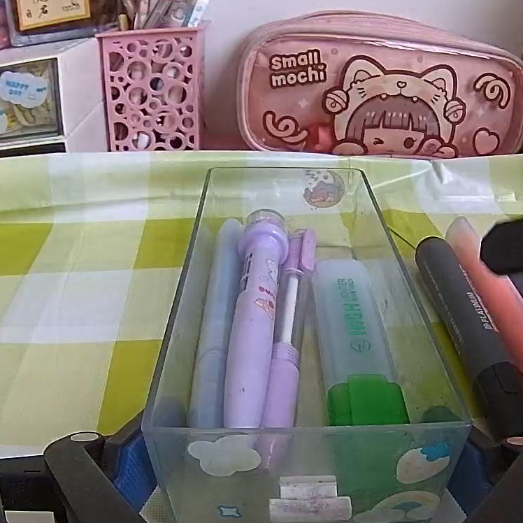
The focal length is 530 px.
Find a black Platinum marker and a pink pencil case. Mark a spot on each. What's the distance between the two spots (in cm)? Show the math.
Black Platinum marker: at (476, 338), depth ≈ 18.8 cm
Pink pencil case: at (379, 87), depth ≈ 34.3 cm
Difference in the image plane ≈ 16.2 cm
Depth difference = 34.3 - 18.8 = 15.5 cm
Total distance = sqrt(difference in the image plane^2 + depth difference^2) = sqrt(16.2^2 + 15.5^2) = 22.4 cm
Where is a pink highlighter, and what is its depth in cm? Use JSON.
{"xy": [518, 331], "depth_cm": 18.9}
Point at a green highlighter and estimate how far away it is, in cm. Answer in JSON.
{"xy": [355, 338], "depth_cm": 18.2}
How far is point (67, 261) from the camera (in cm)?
24.9
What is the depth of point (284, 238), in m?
0.224
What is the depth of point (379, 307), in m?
0.200
